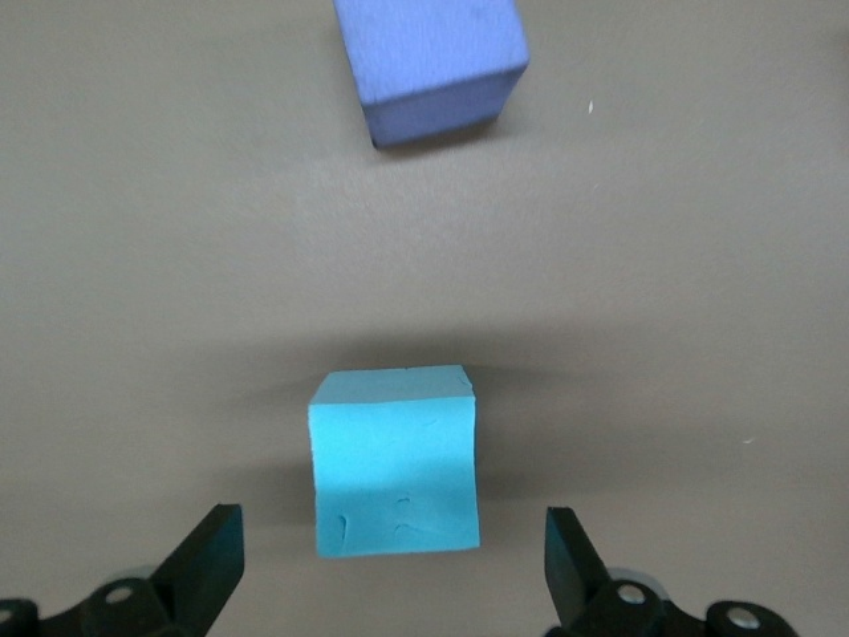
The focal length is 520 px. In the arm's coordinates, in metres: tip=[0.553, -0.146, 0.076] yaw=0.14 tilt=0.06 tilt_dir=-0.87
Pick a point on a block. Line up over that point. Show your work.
Block: at (395, 458)
Spot straight below the gripper: (398, 486)
Gap right in the picture ~ 0.000 m
Gap up in the picture ~ 0.011 m
Picture right, in the arm's axes = (cos(yaw), sin(yaw)) = (cos(0.14), sin(0.14)) = (0.990, 0.140)
Picture up, in the arm's axes = (-sin(yaw), cos(yaw)) = (-0.140, 0.990)
Move = gap right * picture right + gap up * picture up = 0.000 * (0.990, 0.140) + 0.011 * (-0.140, 0.990) = (-0.002, 0.011) m
Goal = tip + move = (0.553, -0.146) + (-0.002, 0.011) = (0.551, -0.135) m
Length of the move = sqrt((-0.002)**2 + 0.011**2) = 0.011 m
Lined up before the move (within 0.02 m)? 0.011 < 0.02, so yes
